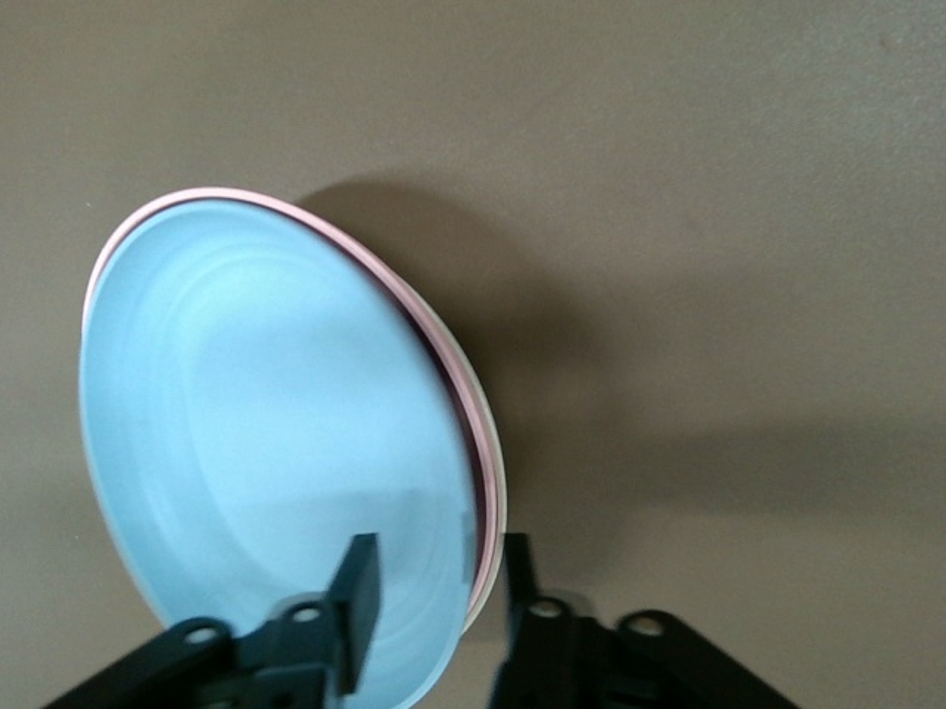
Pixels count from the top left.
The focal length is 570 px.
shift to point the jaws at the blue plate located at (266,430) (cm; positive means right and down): -7, -2
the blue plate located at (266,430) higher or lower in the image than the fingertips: higher
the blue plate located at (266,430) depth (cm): 23
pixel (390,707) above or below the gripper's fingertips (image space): below
